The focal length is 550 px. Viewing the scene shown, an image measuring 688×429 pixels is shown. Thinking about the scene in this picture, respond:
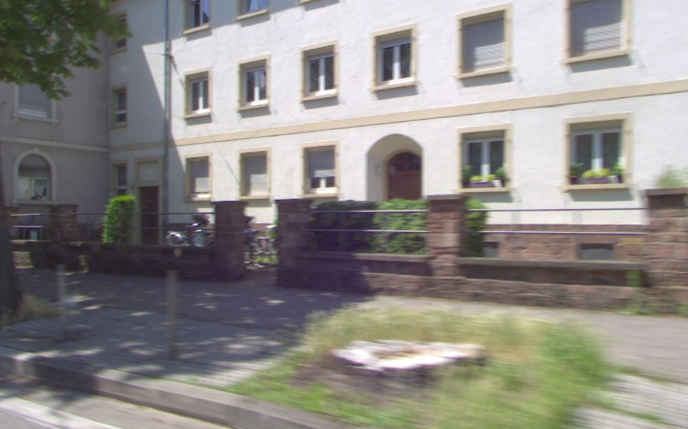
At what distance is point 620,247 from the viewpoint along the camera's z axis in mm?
12631

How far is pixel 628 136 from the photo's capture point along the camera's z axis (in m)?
12.6

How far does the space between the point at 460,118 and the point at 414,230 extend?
6208 mm

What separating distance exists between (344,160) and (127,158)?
1045cm

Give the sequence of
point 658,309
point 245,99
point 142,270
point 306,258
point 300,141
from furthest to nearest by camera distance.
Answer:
point 245,99 → point 300,141 → point 142,270 → point 306,258 → point 658,309

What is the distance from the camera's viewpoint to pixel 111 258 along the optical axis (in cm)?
1314

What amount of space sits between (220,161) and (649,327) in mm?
15718

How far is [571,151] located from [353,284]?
23.4 feet

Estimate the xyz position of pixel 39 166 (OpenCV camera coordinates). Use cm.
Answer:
(-1142, -175, 2072)

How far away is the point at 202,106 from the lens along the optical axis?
20.4 meters

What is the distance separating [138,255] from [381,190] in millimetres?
7274

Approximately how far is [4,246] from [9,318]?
0.98 metres

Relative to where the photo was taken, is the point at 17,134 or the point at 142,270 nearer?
the point at 142,270

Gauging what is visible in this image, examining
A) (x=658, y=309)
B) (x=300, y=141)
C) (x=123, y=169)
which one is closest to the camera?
(x=658, y=309)

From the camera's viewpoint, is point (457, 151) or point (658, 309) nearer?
point (658, 309)

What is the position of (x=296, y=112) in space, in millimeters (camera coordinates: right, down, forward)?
(-1532, -3165, 17770)

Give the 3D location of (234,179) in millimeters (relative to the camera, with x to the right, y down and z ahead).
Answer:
(-3813, -1170, 19220)

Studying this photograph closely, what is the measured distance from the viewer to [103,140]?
2278 cm

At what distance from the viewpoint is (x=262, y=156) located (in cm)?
1878

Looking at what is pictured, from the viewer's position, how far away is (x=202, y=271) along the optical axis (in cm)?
1149

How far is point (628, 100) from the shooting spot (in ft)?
41.3

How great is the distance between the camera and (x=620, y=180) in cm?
1270

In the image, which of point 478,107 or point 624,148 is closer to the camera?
point 624,148
